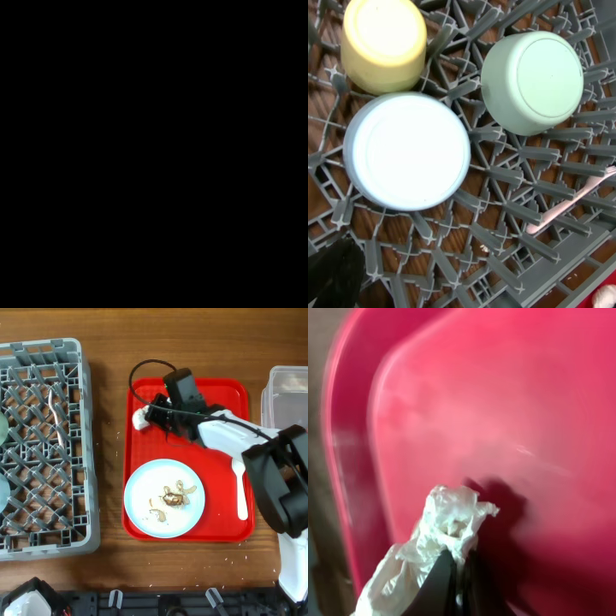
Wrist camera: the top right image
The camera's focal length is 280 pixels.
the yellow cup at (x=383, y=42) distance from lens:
22.4 cm
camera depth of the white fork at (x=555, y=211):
36.2 cm
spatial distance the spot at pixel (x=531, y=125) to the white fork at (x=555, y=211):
13.9 cm
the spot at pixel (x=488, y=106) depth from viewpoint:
30.6 cm
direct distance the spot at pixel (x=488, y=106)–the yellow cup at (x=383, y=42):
12.6 cm
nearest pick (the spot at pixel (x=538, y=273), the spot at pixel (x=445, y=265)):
the spot at pixel (x=445, y=265)
